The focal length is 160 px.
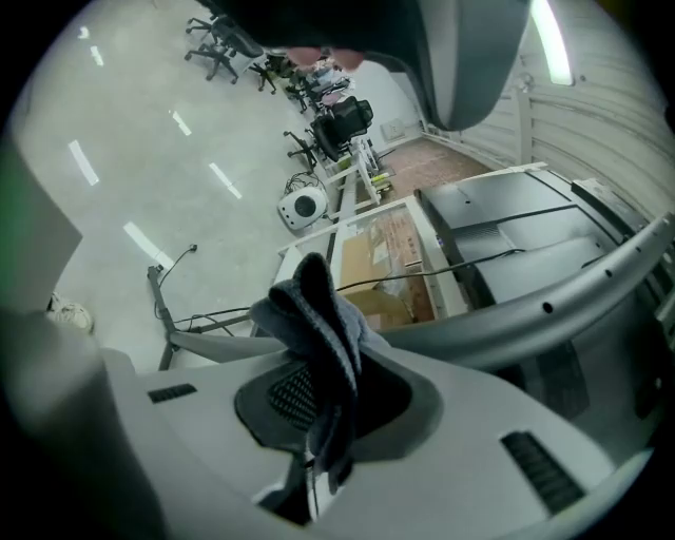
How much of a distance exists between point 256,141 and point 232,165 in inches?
22.15

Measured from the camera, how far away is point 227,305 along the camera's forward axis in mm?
821

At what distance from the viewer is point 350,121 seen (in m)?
1.75

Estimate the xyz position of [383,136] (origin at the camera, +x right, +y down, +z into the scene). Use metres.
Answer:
(1.218, -3.723, 3.768)

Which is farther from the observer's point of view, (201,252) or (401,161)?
(401,161)

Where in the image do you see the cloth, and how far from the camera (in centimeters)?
(315, 317), 7.5 centimeters

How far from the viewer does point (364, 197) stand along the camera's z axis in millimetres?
2559

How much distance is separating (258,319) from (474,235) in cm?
35.3

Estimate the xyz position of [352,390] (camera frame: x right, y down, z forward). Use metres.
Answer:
(0.006, 0.069, 0.075)

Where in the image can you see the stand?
(550, 307)

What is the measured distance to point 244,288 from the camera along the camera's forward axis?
945 mm

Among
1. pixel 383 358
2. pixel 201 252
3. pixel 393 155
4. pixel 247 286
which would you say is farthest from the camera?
pixel 393 155

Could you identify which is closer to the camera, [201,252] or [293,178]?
[201,252]

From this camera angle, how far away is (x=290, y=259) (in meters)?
1.13

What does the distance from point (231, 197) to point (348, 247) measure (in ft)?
3.21

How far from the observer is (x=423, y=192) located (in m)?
0.42

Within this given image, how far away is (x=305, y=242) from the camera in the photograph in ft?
3.90

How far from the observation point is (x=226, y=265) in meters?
0.88

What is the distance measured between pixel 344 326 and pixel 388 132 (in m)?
5.43
